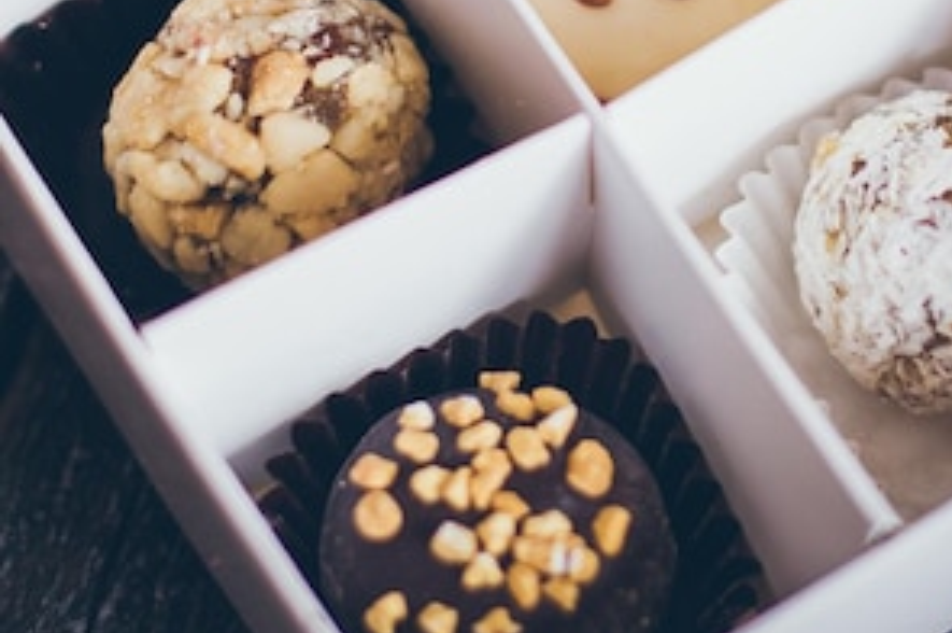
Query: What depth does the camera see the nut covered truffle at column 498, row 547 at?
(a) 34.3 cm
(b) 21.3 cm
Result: (a)
